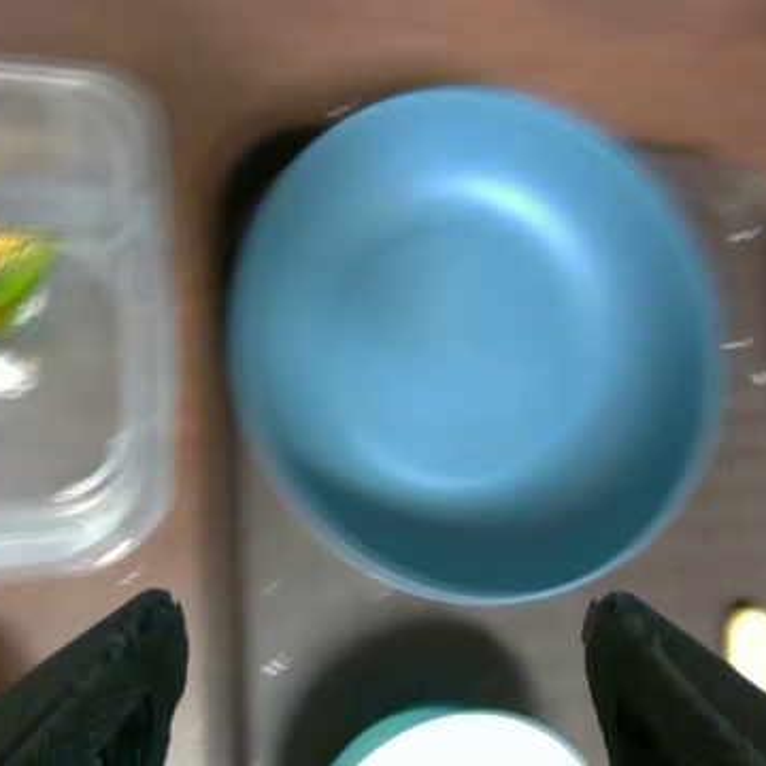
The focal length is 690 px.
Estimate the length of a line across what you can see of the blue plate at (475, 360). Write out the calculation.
Actual size ≈ 20.1 cm
Opposite edges: (332, 127), (621, 561)
Size in the image = √((621 − 332)² + (561 − 127)²) = 521 px
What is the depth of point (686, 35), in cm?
37.6
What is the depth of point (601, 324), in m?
0.324
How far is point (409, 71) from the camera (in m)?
0.330
